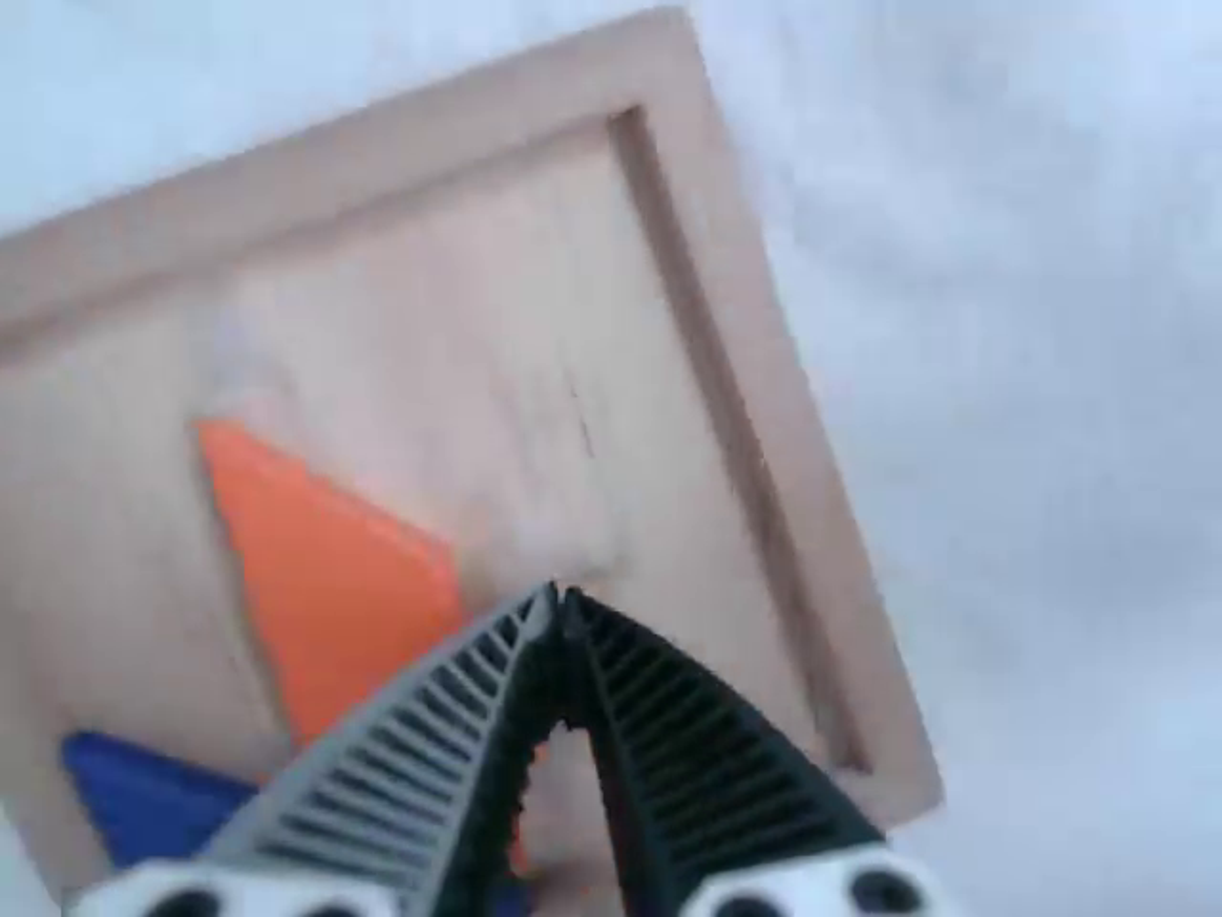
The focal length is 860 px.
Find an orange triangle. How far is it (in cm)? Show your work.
Location: (316, 554)
Endpoints: (243, 586), (411, 523)
Apparent size = sqrt((411 - 243)**2 + (586 - 523)**2) = 179 px
Real size ~ 2.4 cm
Depth = focal length * real size / apparent size = 860 * 2.4 / 179 = 11.5 cm
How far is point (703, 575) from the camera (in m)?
0.130
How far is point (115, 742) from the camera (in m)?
0.120
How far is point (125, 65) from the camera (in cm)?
11.2
